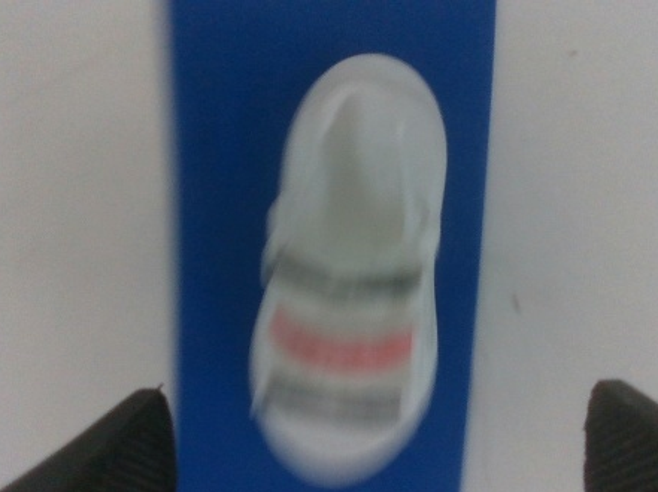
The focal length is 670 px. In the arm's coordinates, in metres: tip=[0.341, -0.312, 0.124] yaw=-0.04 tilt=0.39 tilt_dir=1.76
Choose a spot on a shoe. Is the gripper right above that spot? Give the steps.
Shoe: at (312, 379)
Spot straight below the gripper: (399, 359)
Error right in the picture ≈ -0.027 m
Error up in the picture ≈ -0.005 m
Picture right, in the arm's axes = (cos(yaw), sin(yaw)) = (cos(-0.04), sin(-0.04)) = (0.999, -0.040)
Picture up, in the arm's axes = (-sin(yaw), cos(yaw)) = (0.040, 0.999)
Move = error right × picture right + error up × picture up = -0.027 × (0.999, -0.040) + (-0.005) × (0.040, 0.999) = (-0.027, -0.004) m
Goal = tip + move = (0.341, -0.312) + (-0.027, -0.004) = (0.314, -0.316) m
Length of the move = √((-0.027)² + (-0.004)²) = 0.027 m
Lined up (within 0.02 m)? 0.027 ≥ 0.02, so no
